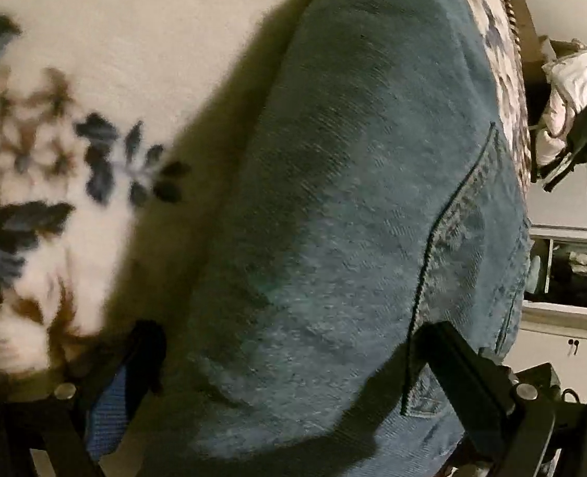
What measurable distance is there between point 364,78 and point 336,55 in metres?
0.013

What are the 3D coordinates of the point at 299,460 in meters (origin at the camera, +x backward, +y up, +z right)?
(-0.083, -0.070, 0.002)

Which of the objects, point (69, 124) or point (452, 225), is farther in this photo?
point (452, 225)

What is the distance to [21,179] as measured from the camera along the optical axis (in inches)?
2.57

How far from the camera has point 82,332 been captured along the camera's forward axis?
0.274 ft

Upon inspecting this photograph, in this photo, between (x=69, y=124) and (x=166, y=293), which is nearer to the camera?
(x=69, y=124)

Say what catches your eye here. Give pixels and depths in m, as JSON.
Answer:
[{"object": "floral blanket", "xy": [94, 48], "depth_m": 0.069}]

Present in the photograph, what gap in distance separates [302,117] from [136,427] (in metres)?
0.128

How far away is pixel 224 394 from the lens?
79 mm

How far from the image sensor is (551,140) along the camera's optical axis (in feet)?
3.888

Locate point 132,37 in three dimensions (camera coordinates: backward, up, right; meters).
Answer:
(-0.074, 0.061, -0.050)

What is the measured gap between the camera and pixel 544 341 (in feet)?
6.644

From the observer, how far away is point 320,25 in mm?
95

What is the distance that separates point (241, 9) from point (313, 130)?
0.203ft

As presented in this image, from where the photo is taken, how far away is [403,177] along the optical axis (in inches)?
3.57

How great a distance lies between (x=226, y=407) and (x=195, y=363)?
1.6 cm

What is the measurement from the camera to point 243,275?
84 millimetres
